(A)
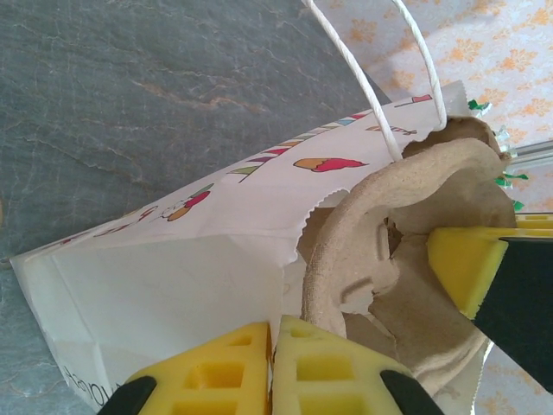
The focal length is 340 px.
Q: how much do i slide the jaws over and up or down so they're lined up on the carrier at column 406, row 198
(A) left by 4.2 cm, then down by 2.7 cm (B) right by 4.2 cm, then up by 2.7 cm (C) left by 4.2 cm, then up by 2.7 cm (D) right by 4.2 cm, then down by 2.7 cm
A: (B)
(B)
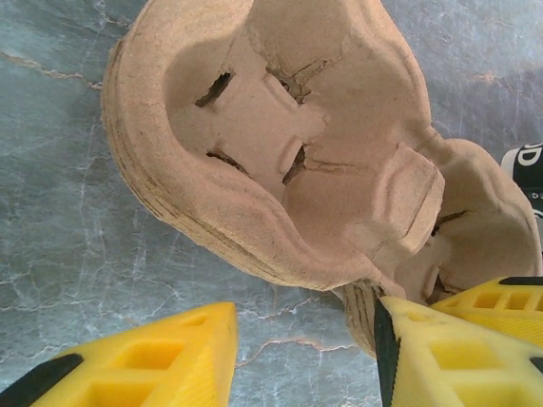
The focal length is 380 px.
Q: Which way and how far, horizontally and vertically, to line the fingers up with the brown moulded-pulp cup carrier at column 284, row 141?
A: Left by 0.9 cm, then up by 1.8 cm.
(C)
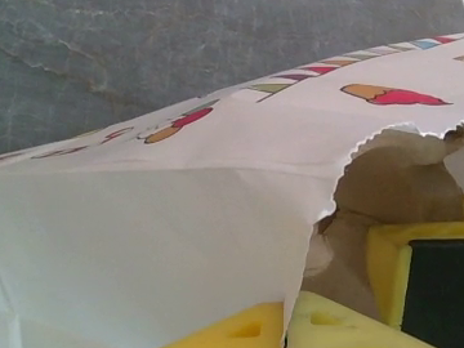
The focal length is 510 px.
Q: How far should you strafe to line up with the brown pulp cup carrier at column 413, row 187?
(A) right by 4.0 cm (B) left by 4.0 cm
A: (A)
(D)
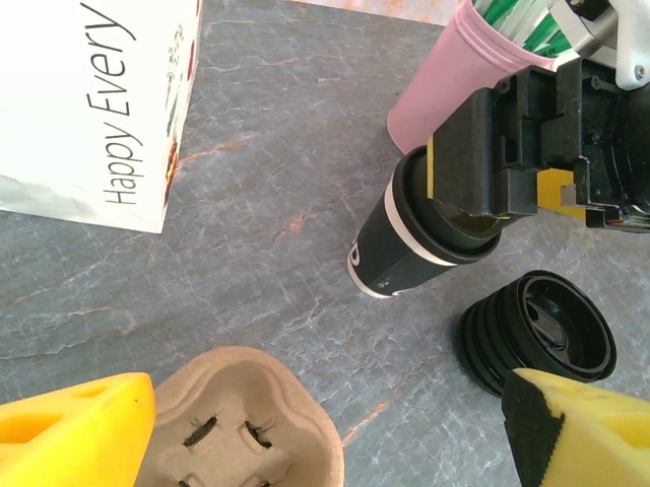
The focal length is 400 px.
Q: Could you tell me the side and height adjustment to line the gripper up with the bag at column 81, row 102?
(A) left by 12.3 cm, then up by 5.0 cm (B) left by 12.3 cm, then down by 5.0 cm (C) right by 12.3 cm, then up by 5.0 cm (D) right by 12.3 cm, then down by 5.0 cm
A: (A)
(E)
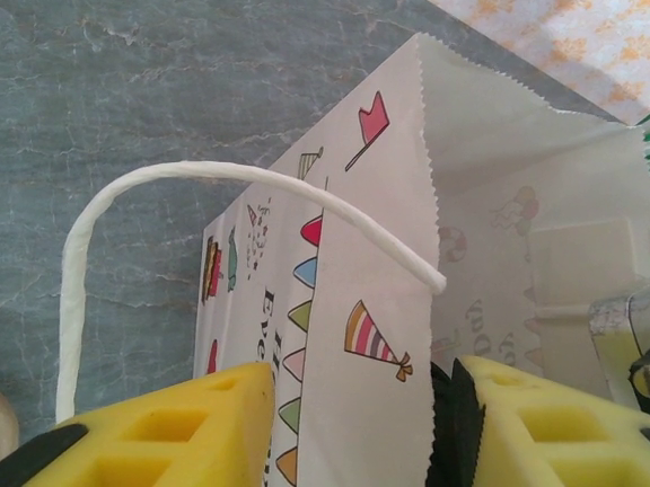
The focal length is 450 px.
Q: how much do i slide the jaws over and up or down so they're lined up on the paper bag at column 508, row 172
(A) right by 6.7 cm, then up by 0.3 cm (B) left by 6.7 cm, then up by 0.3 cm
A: (A)
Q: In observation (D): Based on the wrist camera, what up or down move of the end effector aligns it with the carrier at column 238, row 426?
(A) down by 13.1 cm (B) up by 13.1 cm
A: (A)
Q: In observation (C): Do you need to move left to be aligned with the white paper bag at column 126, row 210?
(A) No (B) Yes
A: (B)
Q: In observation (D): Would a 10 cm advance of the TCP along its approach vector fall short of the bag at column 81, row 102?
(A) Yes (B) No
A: (A)
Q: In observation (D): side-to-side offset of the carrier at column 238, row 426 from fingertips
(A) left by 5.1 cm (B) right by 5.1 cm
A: (A)
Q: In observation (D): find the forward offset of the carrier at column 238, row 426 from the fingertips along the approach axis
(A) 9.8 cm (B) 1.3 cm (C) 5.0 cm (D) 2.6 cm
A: (A)
